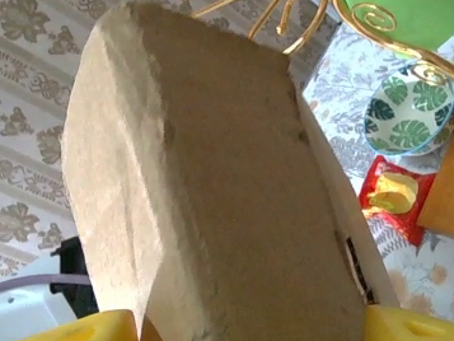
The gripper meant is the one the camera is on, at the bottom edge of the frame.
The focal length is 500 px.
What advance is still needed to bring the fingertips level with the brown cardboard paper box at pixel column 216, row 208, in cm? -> 1.4 centimetres
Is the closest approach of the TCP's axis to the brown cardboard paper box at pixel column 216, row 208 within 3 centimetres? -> yep
